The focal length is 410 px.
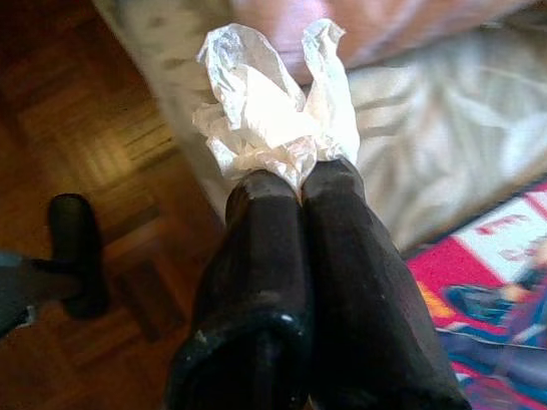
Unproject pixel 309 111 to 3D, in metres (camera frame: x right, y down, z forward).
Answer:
(0.009, -0.023, 0.099)

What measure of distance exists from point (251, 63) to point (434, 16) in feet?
0.385

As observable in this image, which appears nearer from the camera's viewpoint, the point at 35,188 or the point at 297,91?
the point at 297,91

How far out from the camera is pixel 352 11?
0.179 m

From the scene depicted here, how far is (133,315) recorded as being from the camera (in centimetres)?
69.4

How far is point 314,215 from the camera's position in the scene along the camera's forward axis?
2.79 inches

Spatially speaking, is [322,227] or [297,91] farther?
[297,91]

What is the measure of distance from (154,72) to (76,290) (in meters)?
0.565

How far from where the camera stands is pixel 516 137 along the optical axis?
0.677ft

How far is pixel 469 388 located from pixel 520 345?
0.116 ft

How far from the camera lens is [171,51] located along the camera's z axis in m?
0.230

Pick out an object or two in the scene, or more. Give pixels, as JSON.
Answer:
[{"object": "tissue", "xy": [272, 109]}]

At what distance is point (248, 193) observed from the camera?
73 mm

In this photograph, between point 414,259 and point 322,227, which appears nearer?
point 322,227

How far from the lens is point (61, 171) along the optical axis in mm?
696

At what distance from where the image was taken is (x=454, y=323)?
0.679 ft

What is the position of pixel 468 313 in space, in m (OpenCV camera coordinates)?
(0.102, 0.057, 0.207)

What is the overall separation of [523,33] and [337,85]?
0.516ft
